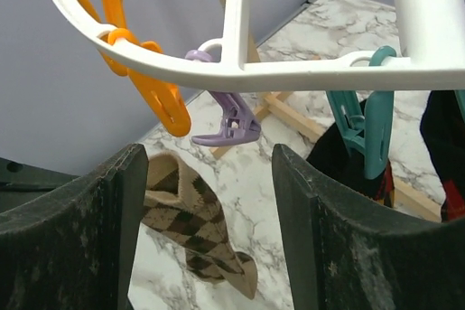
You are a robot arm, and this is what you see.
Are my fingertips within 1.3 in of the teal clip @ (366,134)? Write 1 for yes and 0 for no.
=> 0
